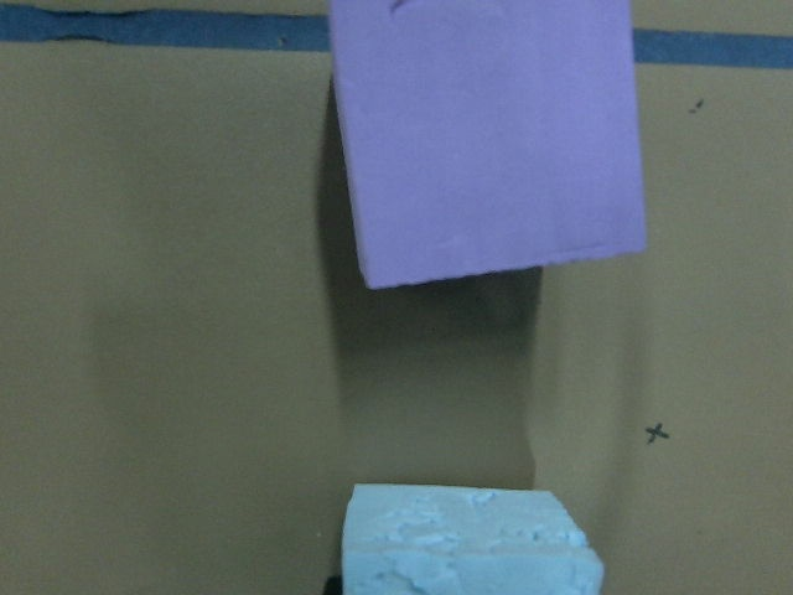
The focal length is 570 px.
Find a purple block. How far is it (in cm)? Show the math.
Location: (488, 114)
Opposite edges: (344, 144), (636, 123)
Size in the image = √((636 - 344)² + (144 - 123)²) = 293 px
Real size ≈ 6.0 cm
Distance = focal length · real size / size in the image = 570 · 6.0 / 293 = 11.7 cm
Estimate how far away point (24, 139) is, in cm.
16.1
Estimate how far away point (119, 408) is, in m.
0.17
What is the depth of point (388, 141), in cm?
11.4
